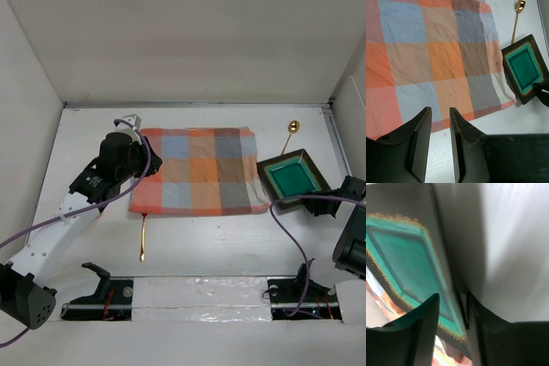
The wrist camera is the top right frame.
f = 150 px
Question: How far away does the cloth @ 418,61 sit from the point where this was shot? (Unit: centimetres) Reply in plain English.
Answer: Along the camera's viewing axis, the cloth @ 418,61 is 37.8cm out.

Question: what's the side-to-side gap from the fingers to the cloth @ 418,61
(Unit: centimetres) Reply in plain English.
Answer: Measured sideways from the fingers, the position of the cloth @ 418,61 is 6.3cm to the left.

